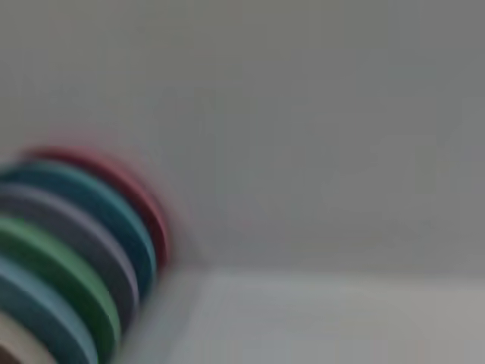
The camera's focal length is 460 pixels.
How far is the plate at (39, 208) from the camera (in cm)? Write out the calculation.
Real size: about 15.5 cm
Edges: (15, 185), (138, 303)
Size in pixels = sqrt((138 - 15)^2 + (303 - 185)^2) = 170 px
Depth = focal length * real size / size in pixels = 460 * 15.5 / 170 = 41.9 cm
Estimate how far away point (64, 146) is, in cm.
46.3
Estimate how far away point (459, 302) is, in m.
0.408
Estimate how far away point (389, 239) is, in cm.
41.6
